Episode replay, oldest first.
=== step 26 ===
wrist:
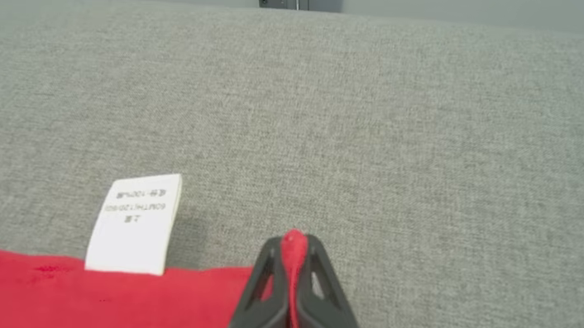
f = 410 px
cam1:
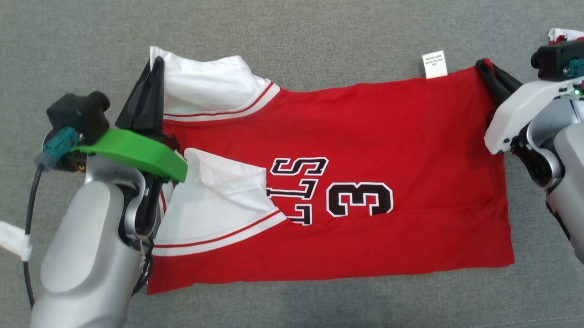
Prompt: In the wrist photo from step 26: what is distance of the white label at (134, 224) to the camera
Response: Approx. 5.1 inches.

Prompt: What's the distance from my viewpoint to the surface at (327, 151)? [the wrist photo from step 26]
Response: Approx. 6.8 inches.

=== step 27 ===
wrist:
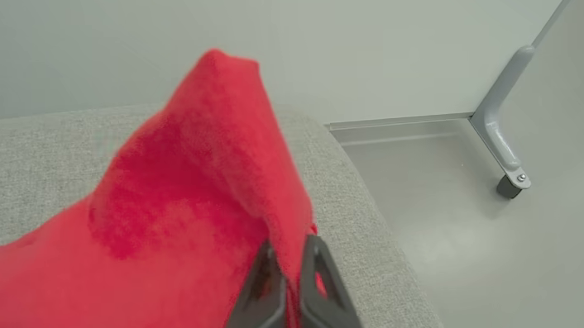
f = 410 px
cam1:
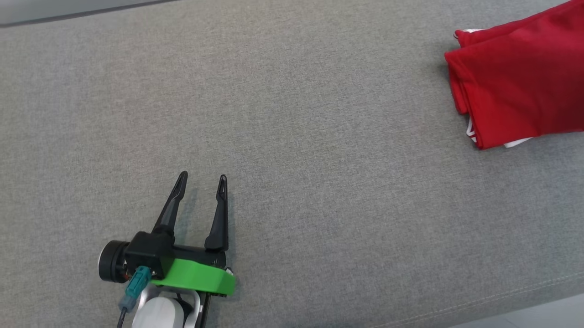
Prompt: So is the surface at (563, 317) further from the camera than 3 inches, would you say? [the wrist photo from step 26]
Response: Yes.

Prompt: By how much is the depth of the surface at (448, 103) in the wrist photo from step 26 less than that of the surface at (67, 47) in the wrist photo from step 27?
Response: 14.2 inches.

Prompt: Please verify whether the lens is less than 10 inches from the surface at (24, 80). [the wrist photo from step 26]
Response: Yes.

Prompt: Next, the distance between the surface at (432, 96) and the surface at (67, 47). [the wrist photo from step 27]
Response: Approx. 26.5 inches.

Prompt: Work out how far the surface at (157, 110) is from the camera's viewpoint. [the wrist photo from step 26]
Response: Approx. 7.5 inches.

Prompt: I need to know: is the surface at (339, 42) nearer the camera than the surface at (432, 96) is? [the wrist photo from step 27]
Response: Yes.

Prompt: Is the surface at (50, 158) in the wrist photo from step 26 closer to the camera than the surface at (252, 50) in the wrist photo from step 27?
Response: Yes.

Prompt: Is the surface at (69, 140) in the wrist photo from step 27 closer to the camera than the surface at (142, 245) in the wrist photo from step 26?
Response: No.

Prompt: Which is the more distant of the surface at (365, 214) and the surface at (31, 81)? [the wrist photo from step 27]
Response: The surface at (31, 81).

